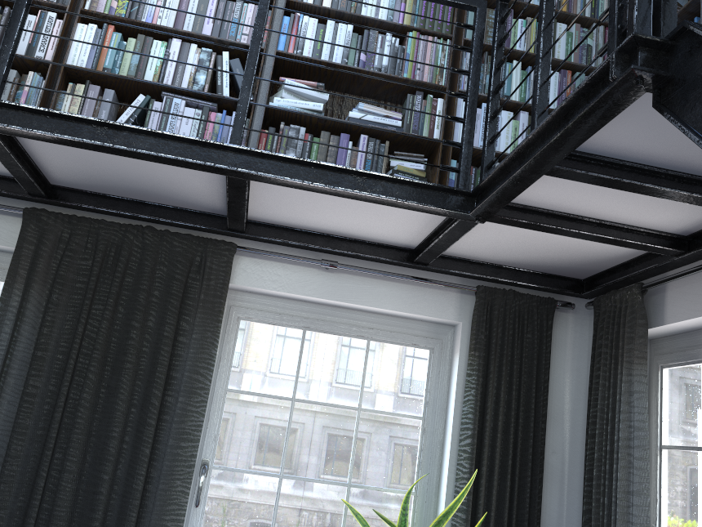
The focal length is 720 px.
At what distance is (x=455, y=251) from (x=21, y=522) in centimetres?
215

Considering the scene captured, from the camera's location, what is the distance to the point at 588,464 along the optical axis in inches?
124

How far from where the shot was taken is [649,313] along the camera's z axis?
10.1 ft

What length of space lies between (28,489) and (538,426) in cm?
219

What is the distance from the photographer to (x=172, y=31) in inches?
131

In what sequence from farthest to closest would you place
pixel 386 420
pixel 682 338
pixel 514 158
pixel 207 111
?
pixel 386 420, pixel 207 111, pixel 682 338, pixel 514 158

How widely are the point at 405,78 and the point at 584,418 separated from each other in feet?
6.11

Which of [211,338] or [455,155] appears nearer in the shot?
[211,338]

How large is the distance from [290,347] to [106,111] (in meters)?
1.37

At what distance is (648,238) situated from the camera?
9.03 ft

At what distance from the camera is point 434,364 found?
3.59 metres

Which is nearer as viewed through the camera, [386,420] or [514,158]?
[514,158]

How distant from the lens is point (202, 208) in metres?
3.33

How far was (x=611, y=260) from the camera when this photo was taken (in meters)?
3.20

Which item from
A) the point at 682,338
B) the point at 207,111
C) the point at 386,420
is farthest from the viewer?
the point at 386,420

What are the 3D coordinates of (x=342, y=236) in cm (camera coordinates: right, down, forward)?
(-4, -13, 345)

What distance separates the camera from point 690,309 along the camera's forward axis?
9.16 ft

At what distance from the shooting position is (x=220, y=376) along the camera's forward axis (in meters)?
3.42

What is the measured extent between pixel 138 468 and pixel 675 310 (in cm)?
227

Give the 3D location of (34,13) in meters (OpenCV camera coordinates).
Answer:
(-1.48, -1.17, 3.36)

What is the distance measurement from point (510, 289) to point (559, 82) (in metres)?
1.09

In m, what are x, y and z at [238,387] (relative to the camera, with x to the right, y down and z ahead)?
(-0.52, 0.58, 3.45)

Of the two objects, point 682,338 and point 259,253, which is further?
point 259,253
